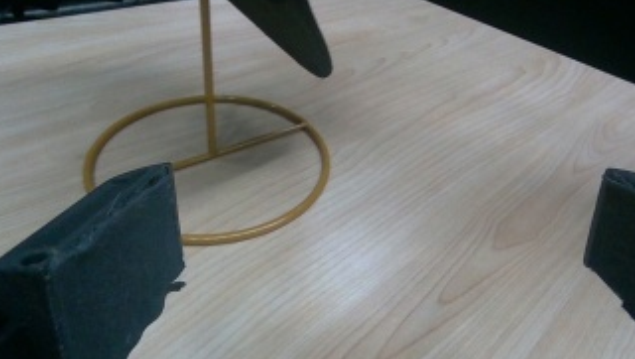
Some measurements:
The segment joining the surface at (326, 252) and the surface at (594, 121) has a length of 315 mm.
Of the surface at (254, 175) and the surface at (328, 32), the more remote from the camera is the surface at (328, 32).
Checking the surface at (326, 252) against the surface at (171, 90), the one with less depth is the surface at (326, 252).
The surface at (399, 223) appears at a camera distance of 269 mm.
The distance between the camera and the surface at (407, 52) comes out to 482 mm.
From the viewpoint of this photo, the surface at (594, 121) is 395 mm away.
